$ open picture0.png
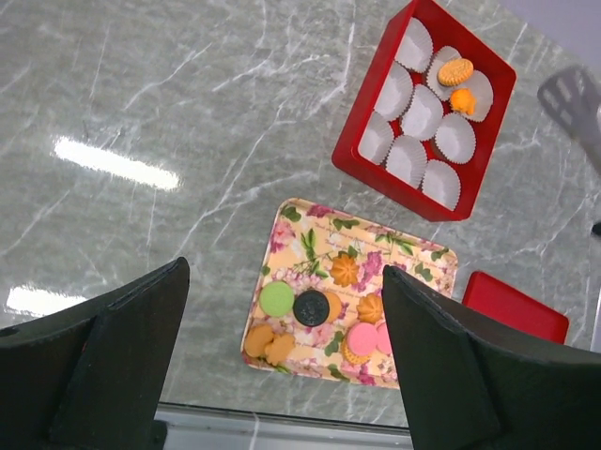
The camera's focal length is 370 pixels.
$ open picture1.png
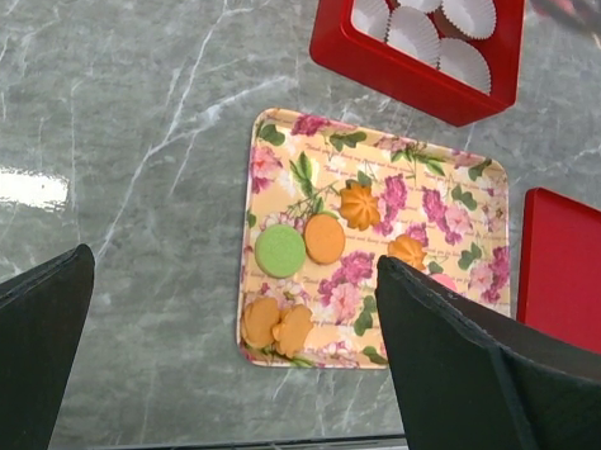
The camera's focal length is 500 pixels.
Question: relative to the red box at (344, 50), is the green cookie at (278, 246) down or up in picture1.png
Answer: Down.

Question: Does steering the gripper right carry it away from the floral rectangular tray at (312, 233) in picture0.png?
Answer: No.

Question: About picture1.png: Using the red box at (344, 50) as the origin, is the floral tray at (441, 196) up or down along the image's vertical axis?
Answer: Down.

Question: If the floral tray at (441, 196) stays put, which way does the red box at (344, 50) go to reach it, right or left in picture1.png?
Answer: Right.

